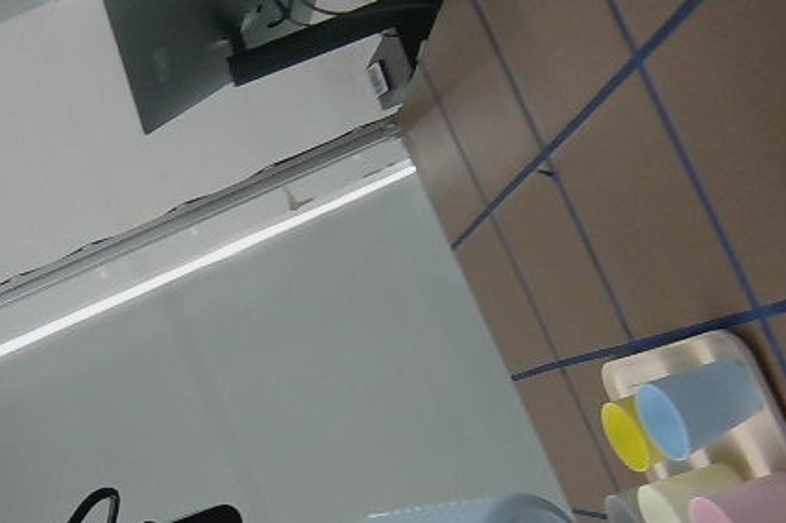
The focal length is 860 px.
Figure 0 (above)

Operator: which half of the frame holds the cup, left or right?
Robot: right
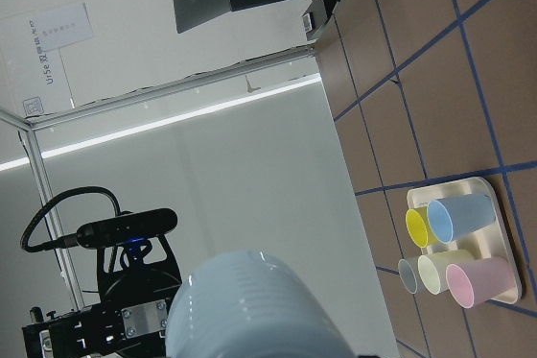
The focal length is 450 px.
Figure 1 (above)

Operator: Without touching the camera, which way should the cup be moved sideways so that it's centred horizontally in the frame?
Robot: left
